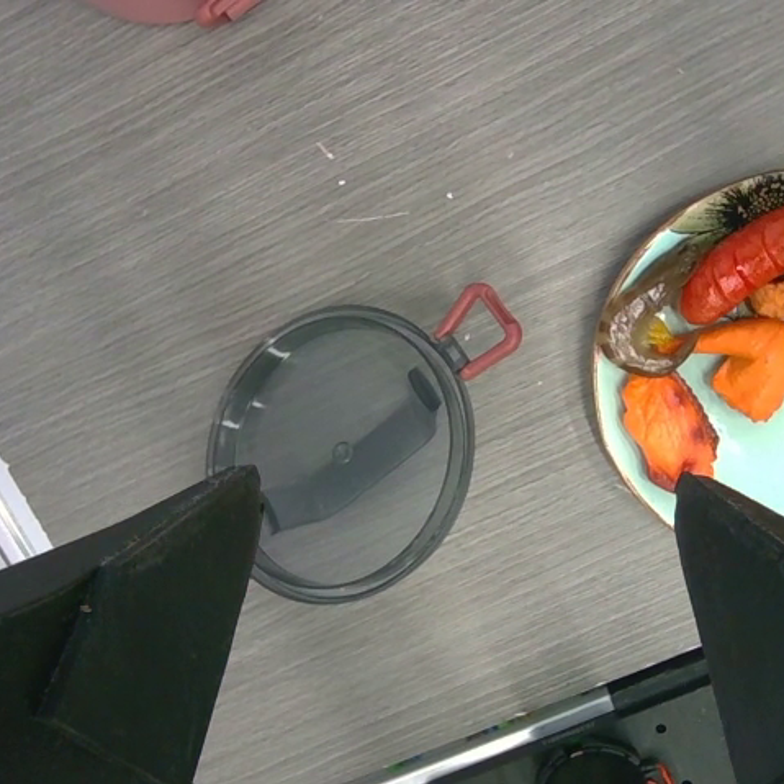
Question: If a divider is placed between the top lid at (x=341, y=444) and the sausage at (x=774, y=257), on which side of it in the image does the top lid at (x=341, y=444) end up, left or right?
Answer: left

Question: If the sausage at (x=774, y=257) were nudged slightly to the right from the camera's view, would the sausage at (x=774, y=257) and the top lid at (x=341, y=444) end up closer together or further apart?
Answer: further apart

